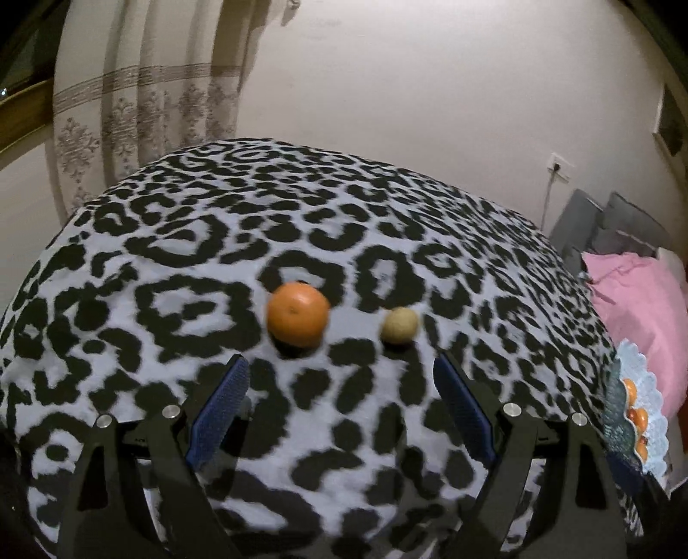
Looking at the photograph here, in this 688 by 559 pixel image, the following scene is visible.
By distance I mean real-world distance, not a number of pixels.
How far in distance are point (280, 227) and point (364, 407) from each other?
171 mm

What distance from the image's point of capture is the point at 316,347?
0.17 m

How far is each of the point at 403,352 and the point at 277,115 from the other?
1.14 m

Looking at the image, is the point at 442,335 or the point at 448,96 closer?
the point at 442,335

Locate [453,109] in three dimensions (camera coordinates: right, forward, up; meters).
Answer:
(0.467, 0.852, 0.724)

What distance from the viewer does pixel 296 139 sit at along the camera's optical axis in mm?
1020

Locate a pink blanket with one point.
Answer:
[636, 293]

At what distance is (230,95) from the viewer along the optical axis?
2.765 ft

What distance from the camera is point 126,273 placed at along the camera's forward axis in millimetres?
149

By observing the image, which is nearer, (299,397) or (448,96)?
(299,397)

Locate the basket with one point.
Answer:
(644,386)

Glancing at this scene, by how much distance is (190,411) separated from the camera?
68 millimetres

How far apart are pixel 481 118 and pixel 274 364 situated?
1210 mm

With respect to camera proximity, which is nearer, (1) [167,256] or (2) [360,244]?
(1) [167,256]

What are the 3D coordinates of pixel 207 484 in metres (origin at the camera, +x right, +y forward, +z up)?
(-0.067, 0.092, -0.101)

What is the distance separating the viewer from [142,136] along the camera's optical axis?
1.412ft

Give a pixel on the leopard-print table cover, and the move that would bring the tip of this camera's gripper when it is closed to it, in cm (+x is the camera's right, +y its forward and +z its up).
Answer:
(214, 266), offset (-9.8, 6.0, 4.8)

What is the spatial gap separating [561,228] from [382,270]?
1.44 meters

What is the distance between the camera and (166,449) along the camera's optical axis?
0.165ft

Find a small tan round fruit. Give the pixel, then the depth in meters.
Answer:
(400,325), 0.174 meters

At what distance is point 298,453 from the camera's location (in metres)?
0.12
